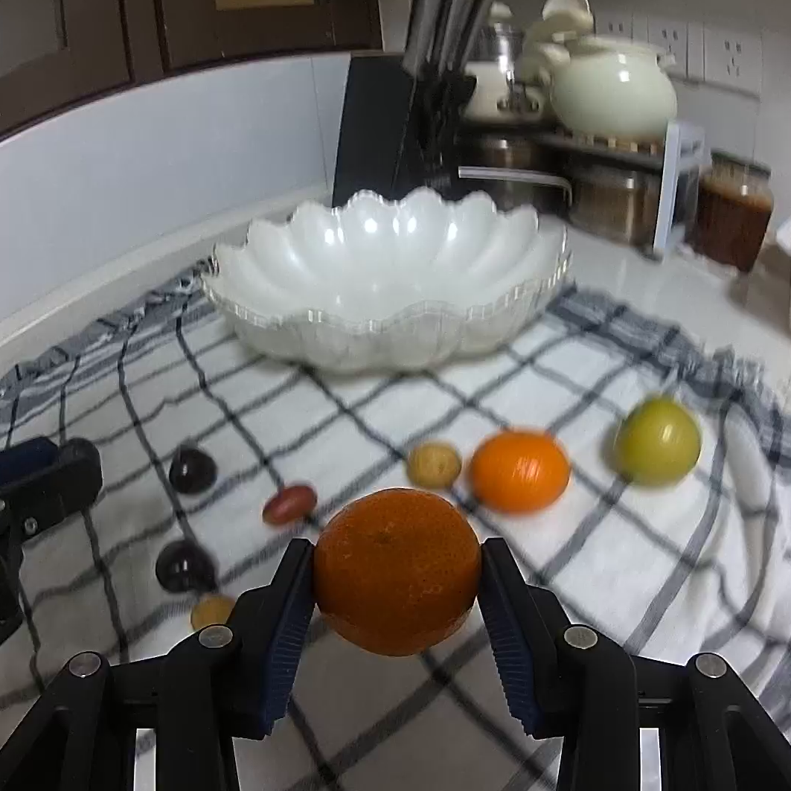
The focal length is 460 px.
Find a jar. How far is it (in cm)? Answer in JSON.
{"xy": [727, 210], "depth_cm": 38.7}
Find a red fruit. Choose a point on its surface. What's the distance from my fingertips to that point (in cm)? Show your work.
Where the fingertips would meet: pixel (401, 553), depth ≈ 12.9 cm
Red fruit: pixel (290, 502), depth ≈ 21.9 cm
Forward = object depth − fingertip depth = 21.9 − 12.9 = 9.0 cm
Right of the fingertips ≈ -5.3 cm
Down from the fingertips ≈ 0.1 cm
Distance = √(forward² + right² + down²) = √(9.0² + (-5.3)² + 0.1²) = 10.4 cm
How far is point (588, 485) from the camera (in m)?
0.225
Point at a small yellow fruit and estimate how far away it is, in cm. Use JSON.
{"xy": [432, 463], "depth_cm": 22.2}
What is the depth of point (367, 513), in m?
0.112
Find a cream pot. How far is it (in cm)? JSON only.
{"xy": [610, 90], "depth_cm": 35.2}
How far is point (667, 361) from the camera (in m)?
0.299
